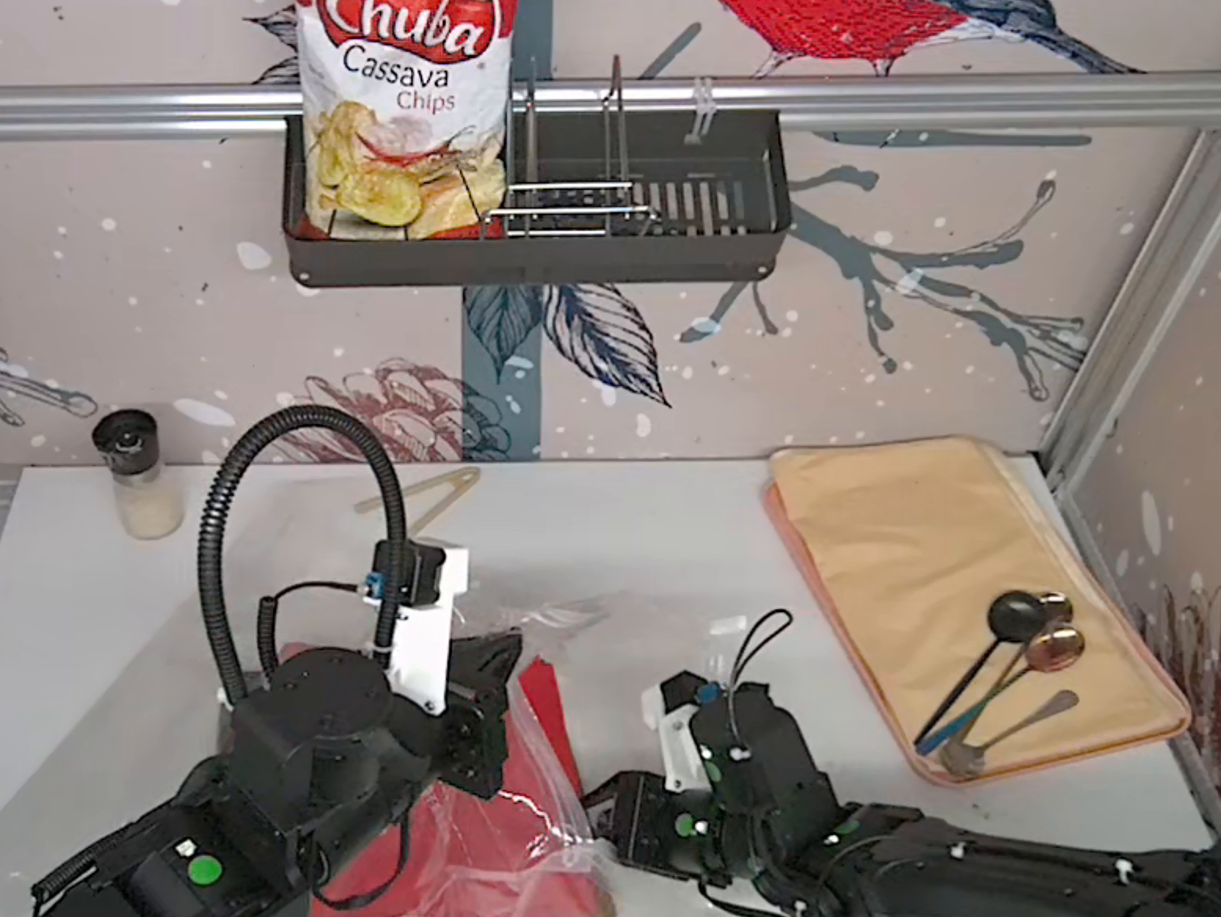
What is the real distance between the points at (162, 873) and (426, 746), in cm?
15.4
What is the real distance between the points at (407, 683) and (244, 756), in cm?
12.8
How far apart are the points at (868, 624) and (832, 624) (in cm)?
3.5
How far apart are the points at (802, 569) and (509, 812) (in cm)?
51.0
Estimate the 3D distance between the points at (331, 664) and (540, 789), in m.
0.26
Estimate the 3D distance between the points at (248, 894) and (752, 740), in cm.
33.0
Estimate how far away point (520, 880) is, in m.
0.76
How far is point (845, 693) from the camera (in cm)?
106.0
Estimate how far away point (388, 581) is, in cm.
58.2
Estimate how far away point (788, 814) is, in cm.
70.8
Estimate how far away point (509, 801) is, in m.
0.77
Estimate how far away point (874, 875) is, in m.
0.64
